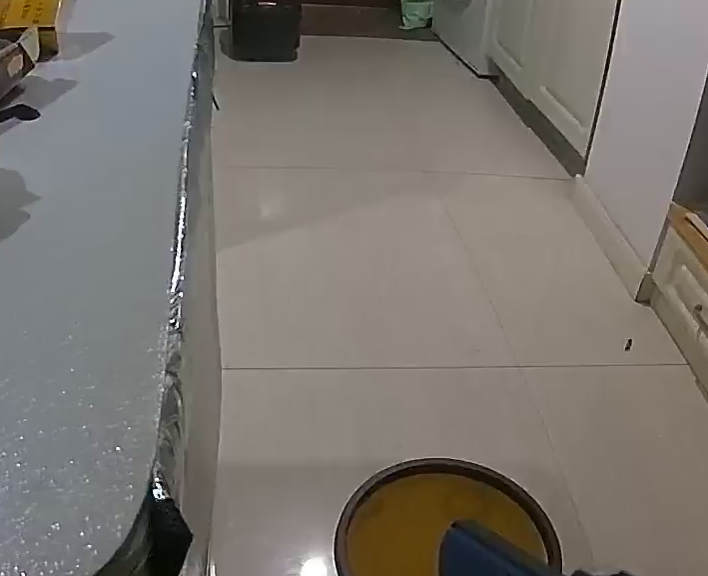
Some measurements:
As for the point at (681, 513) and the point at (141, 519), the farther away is the point at (681, 513).
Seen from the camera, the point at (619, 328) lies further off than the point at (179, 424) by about 53.5 inches.
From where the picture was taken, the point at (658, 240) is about 61.7 inches away.
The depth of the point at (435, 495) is 34.0 inches.
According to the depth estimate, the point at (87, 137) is 12.6 inches from the camera.
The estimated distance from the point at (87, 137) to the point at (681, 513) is 45.8 inches.
